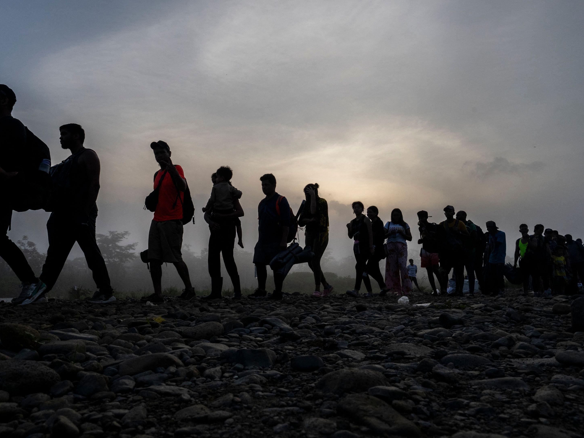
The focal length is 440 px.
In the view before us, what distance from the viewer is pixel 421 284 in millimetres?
30089

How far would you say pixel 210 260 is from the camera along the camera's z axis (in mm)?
7251

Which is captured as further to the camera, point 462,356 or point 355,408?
point 462,356

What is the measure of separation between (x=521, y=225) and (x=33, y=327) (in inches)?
410

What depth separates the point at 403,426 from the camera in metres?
1.94

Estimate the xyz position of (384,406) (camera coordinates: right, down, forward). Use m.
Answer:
(0.44, 0.90, 2.12)

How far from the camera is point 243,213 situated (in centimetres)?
713

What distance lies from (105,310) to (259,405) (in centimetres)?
385

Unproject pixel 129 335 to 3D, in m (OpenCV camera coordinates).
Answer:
(-1.38, 0.99, 3.67)

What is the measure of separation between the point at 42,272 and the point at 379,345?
4.29 meters

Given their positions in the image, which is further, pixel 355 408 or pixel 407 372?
pixel 407 372

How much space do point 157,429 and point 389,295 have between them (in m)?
8.03

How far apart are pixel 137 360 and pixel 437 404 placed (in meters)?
1.82

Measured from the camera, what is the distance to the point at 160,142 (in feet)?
20.6

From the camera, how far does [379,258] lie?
9372 mm

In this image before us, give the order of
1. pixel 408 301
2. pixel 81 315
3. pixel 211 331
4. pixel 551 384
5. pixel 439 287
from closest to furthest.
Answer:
1. pixel 551 384
2. pixel 211 331
3. pixel 81 315
4. pixel 408 301
5. pixel 439 287

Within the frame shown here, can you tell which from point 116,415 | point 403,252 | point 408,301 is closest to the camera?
point 116,415

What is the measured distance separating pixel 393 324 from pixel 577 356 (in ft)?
6.33

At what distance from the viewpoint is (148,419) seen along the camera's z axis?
2.04 metres

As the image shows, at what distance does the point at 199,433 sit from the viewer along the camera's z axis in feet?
6.31

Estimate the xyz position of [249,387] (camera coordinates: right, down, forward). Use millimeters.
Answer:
(-244, 965, 2511)

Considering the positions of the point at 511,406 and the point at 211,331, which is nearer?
the point at 511,406

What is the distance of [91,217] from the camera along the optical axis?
235 inches
